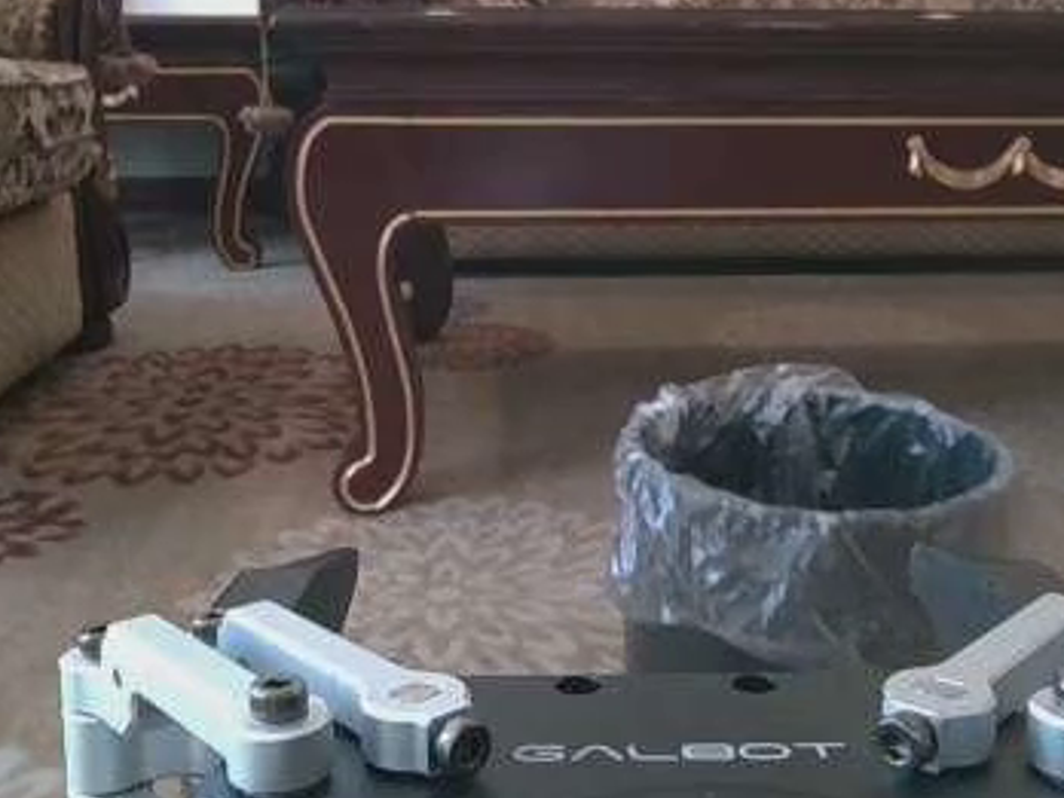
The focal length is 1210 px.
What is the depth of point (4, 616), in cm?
102.6
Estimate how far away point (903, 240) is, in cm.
240.3
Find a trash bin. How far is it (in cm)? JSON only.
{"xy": [787, 545], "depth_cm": 58.4}
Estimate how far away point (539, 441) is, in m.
1.460
